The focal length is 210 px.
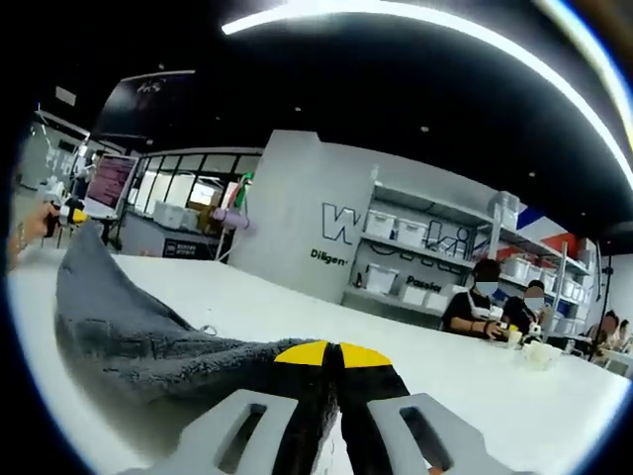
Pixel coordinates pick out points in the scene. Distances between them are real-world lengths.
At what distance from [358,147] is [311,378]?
3.153 m

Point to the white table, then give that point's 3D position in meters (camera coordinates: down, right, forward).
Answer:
[475,386], at (0.355, 0.373, 0.344)

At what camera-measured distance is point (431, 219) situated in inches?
100.34

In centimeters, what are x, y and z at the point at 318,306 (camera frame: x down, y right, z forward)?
(25.6, -4.2, 87.9)

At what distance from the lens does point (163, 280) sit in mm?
509

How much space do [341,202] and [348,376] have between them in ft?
9.144

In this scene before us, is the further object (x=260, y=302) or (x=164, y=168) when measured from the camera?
(x=164, y=168)

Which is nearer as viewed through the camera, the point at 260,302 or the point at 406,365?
the point at 406,365

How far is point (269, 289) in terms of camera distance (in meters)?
0.921

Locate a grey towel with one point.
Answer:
(129,332)

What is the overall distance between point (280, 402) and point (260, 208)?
295.6 centimetres

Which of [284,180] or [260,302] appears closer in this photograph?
[260,302]

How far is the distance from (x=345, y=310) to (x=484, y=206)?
9.200ft

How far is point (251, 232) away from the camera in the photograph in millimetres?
2772

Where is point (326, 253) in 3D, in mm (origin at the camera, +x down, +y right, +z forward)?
(90, -24, 2757)

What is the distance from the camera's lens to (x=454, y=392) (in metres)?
0.325

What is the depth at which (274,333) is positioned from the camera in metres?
0.476

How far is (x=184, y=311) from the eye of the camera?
40.0 centimetres

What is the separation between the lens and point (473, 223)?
2.208 metres
